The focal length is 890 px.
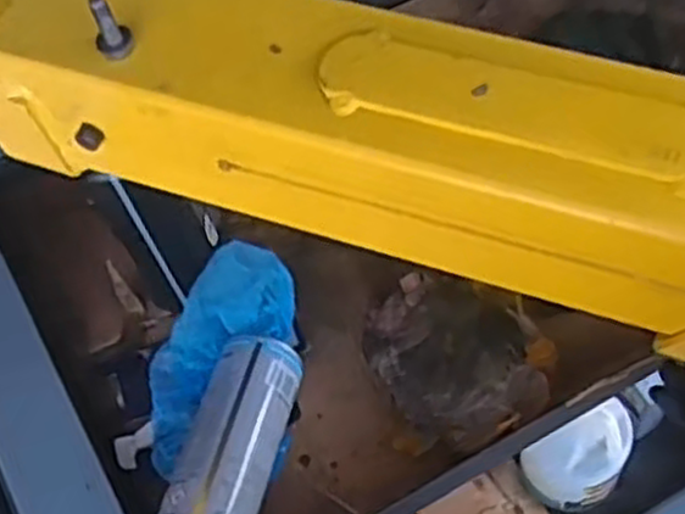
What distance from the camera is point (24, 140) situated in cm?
48.0

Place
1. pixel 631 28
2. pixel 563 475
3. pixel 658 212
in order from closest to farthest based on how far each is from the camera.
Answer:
pixel 658 212
pixel 631 28
pixel 563 475

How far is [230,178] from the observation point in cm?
44.2

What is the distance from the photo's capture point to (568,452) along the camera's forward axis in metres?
1.197

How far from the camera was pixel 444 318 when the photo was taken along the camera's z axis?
72.0cm

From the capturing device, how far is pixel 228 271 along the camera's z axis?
2.245 ft

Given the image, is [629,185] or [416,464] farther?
[416,464]

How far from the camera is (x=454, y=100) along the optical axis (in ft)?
1.265

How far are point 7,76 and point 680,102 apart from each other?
30.5cm

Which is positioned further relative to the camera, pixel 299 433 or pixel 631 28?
pixel 631 28

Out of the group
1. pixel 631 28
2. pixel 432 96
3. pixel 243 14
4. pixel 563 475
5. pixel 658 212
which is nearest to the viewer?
pixel 658 212

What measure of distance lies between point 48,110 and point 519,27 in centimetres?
55.5

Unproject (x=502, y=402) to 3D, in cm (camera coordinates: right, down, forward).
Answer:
(12.3, 11.2, 67.2)

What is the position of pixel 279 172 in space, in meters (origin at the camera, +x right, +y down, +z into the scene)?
(-0.029, -0.037, 0.425)

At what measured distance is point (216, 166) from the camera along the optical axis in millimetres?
436

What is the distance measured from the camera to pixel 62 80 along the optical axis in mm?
431

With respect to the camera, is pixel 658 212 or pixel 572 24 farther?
pixel 572 24

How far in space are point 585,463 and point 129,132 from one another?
94.0cm

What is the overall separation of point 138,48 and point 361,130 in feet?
0.368

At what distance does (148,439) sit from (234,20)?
38.5 centimetres

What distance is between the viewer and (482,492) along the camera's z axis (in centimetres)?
136.0

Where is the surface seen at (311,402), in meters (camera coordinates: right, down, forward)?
(-0.025, 0.118, 0.710)

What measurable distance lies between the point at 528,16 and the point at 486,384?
0.393 m
